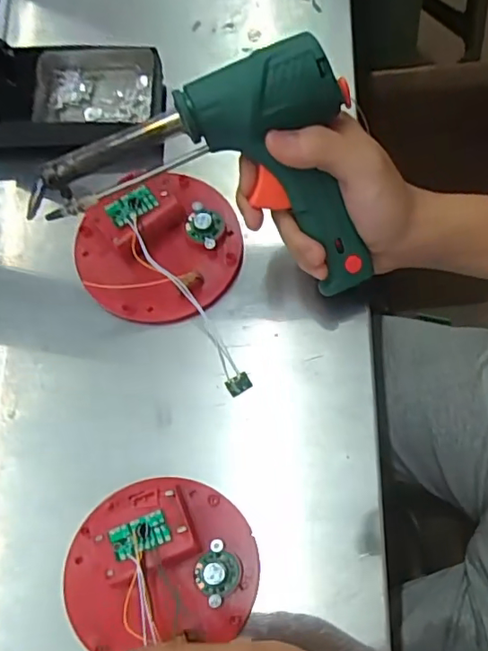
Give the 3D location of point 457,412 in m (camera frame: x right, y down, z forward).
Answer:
(0.206, 0.083, 0.466)

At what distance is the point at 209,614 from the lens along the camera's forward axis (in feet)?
0.99

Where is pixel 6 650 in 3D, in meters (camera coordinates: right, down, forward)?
(-0.152, 0.209, 0.326)

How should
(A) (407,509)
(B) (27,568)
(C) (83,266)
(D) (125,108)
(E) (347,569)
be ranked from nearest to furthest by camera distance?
1. (E) (347,569)
2. (B) (27,568)
3. (C) (83,266)
4. (D) (125,108)
5. (A) (407,509)

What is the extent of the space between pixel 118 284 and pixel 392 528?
0.62 meters

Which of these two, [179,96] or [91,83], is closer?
[179,96]

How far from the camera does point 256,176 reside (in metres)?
0.35

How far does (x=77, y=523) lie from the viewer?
13.89 inches

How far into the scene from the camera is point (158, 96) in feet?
1.59

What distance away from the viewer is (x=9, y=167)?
50.6cm

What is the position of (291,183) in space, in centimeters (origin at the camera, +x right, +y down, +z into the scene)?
(3.3, -8.3, 34.0)

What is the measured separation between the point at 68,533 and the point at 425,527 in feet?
2.12

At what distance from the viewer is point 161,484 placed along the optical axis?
1.144 feet

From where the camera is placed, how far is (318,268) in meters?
0.35

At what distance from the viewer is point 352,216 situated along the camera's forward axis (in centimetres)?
35.0

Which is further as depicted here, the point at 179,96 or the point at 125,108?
the point at 125,108

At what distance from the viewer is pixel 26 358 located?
0.41 meters

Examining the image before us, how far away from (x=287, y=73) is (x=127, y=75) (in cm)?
22.2

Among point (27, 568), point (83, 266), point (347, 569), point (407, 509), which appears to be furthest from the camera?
point (407, 509)

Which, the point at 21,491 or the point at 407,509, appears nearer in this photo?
the point at 21,491

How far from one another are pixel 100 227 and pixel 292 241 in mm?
154

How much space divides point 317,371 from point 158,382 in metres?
0.11

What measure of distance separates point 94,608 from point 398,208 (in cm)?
31.9
